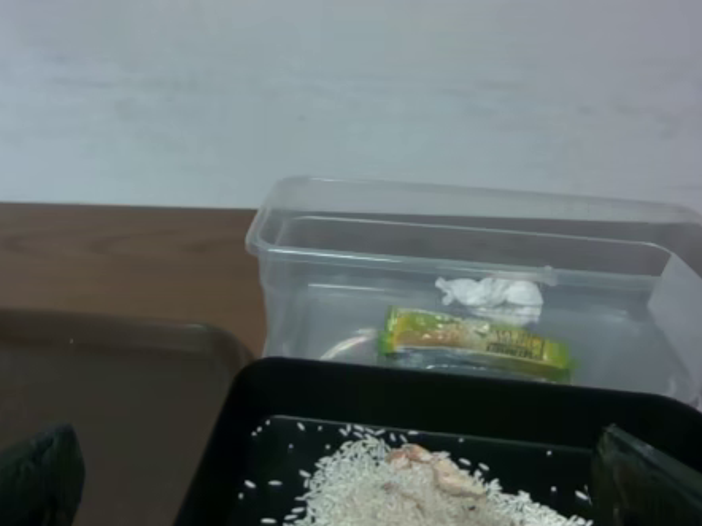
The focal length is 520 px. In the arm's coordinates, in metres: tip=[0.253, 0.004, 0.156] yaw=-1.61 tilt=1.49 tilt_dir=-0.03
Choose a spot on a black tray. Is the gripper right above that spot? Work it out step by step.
Black tray: at (518, 426)
Where the gripper would land: below the picture
Offset right in the picture ≈ 0.112 m
Offset up in the picture ≈ 0.164 m
Picture right, in the arm's axes = (cos(yaw), sin(yaw)) = (cos(-1.61), sin(-1.61)) = (-0.039, -0.999)
Picture up, in the arm's axes = (-sin(yaw), cos(yaw)) = (0.999, -0.039)
Move = offset right × picture right + offset up × picture up = 0.112 × (-0.039, -0.999) + 0.164 × (0.999, -0.039) = (0.159, -0.118) m
New position = tip + move = (0.253, 0.004) + (0.159, -0.118) = (0.412, -0.114) m
Length of the move = √(0.159² + (-0.118)²) = 0.198 m
Lined up (within 0.02 m)? 0.198 ≥ 0.02, so no
